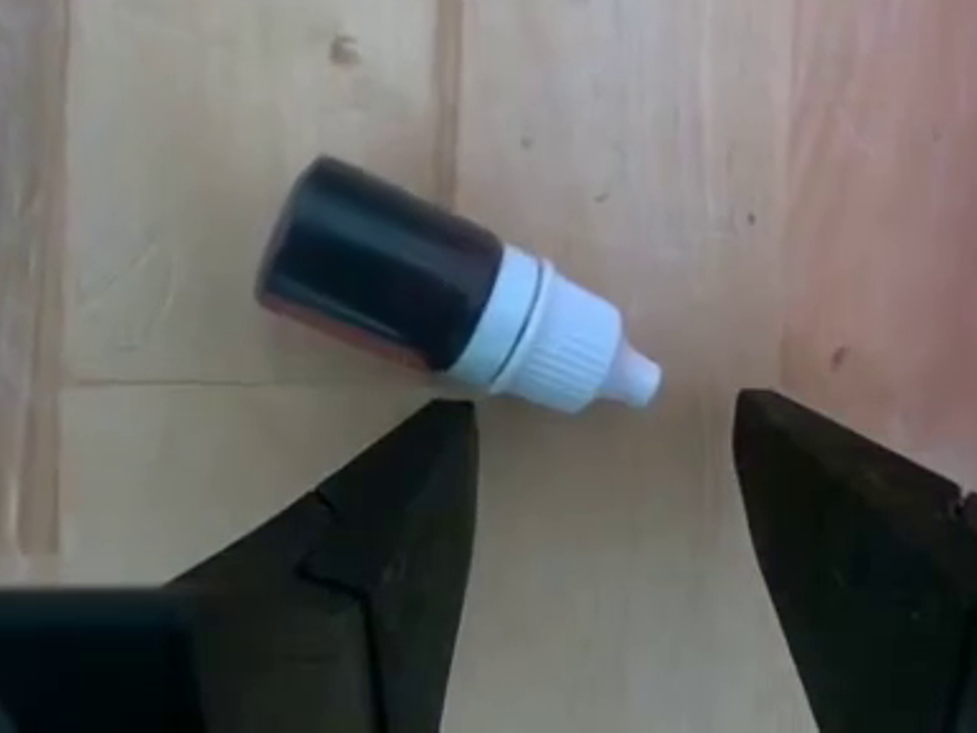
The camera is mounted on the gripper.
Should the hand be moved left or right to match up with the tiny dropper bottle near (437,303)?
Left

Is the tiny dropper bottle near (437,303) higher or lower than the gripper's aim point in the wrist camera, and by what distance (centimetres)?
2.8 cm up

